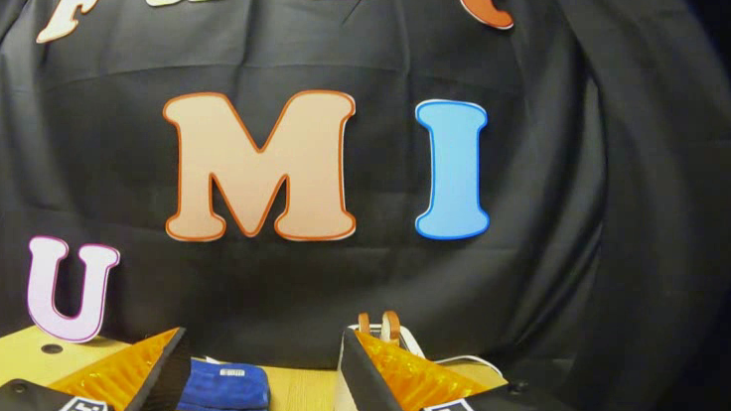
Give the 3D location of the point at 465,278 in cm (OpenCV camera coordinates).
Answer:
(21.5, 16.8, 63.0)

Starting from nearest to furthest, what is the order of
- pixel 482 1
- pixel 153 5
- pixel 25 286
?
1. pixel 25 286
2. pixel 153 5
3. pixel 482 1

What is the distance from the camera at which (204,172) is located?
1.776 ft

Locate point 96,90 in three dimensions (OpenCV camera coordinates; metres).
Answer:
(-0.591, -0.307, 0.488)

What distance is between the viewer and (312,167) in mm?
589

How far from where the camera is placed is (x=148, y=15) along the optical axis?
1.710 ft

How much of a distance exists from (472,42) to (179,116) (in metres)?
0.714

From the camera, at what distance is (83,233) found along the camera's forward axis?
1.594ft

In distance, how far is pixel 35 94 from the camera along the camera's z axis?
415 mm

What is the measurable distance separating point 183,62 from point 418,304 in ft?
2.524

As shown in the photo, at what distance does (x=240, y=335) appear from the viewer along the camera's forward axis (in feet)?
1.948

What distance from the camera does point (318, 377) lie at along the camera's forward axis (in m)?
0.583

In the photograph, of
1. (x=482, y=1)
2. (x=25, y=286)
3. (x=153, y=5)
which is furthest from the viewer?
(x=482, y=1)

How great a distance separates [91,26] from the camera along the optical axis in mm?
480

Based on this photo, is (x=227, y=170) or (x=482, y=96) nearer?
(x=227, y=170)

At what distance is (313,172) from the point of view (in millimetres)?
591

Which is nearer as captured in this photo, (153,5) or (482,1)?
(153,5)

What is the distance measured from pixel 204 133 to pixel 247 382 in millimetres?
549

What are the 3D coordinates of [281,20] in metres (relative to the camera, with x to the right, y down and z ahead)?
(-0.161, -0.482, 0.598)

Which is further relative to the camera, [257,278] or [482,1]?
[482,1]

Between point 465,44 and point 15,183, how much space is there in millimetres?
1171

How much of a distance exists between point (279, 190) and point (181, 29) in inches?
19.69

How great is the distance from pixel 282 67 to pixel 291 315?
584 millimetres
